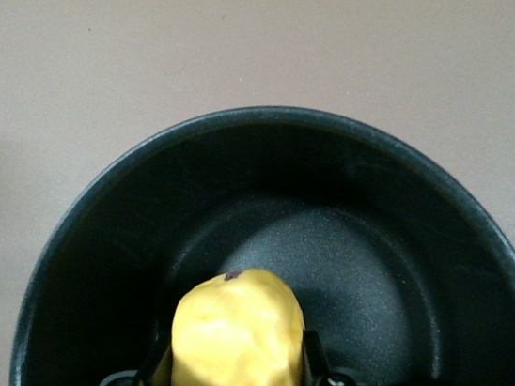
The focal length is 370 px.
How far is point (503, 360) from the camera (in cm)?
11.4
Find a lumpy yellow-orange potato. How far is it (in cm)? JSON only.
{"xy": [235, 358], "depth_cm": 13.2}
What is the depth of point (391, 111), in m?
0.203
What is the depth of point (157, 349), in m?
0.142
